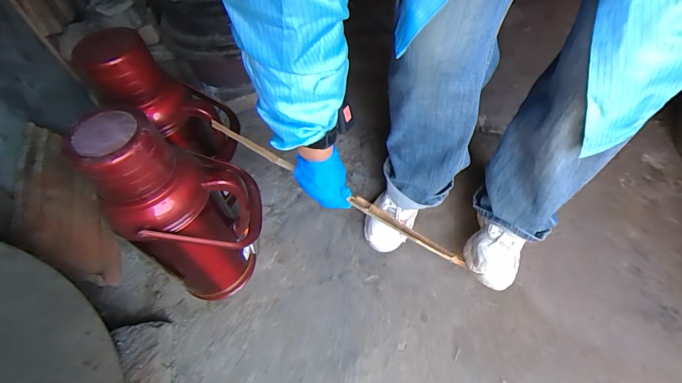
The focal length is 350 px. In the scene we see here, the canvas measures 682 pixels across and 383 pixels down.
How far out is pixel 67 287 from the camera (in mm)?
548

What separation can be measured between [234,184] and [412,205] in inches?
13.89

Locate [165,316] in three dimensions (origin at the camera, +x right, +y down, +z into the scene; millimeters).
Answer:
(-356, 254, 700)

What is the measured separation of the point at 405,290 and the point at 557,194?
1.088 feet

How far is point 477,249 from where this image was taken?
0.631 metres

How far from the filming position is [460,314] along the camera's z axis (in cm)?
67.0

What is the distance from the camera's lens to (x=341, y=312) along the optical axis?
0.686 metres

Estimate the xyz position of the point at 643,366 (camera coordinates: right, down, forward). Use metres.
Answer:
(0.531, 0.308, 0.608)

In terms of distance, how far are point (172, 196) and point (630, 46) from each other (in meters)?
0.543

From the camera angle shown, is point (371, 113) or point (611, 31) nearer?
point (611, 31)

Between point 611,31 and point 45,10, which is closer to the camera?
point 611,31

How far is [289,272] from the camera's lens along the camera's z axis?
738 mm

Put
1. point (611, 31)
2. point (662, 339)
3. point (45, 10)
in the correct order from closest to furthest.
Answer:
point (611, 31)
point (662, 339)
point (45, 10)

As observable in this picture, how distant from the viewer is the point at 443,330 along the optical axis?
2.156ft

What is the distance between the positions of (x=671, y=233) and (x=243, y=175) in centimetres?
88.5

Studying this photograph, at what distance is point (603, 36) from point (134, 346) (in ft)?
2.667

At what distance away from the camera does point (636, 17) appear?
0.311 meters

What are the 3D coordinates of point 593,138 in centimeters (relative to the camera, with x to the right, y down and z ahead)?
(28.5, -6.0, 39.0)

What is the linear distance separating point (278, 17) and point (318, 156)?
9.49 inches

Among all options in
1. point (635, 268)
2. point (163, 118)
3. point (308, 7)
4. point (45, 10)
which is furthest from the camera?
point (45, 10)

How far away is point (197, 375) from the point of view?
63.9cm

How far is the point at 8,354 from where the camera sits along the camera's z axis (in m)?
0.425

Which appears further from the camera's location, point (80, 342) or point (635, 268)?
point (635, 268)
